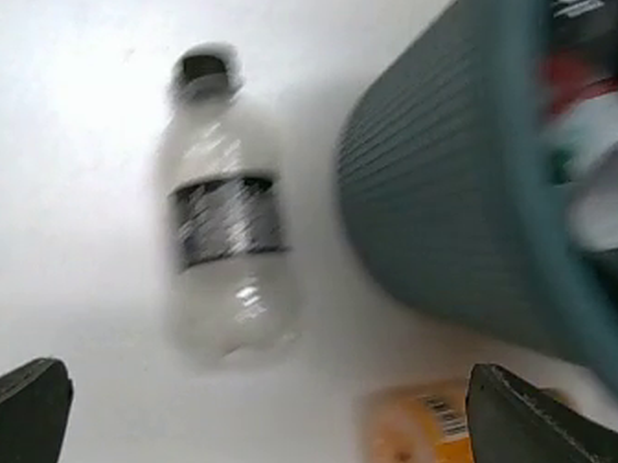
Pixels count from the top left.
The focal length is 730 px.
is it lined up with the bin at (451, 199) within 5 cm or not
no
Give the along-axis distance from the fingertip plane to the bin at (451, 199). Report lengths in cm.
9.8 cm
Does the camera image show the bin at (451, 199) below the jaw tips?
no
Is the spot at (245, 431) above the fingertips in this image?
no
